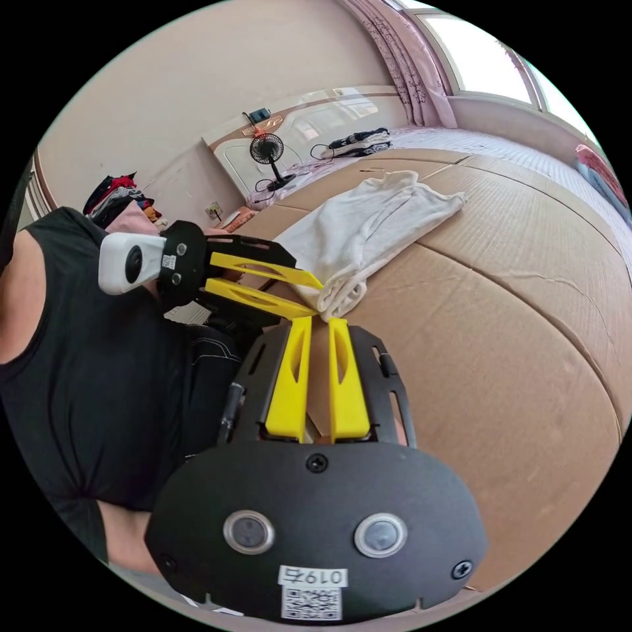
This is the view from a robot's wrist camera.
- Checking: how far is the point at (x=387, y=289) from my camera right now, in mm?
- 302 mm
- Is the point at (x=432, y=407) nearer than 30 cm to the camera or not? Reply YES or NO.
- YES
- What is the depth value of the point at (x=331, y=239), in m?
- 0.398 m
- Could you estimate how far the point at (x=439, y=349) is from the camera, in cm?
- 21.4 cm
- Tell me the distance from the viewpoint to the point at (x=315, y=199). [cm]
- 69.4 cm
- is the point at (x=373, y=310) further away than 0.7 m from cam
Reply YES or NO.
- NO
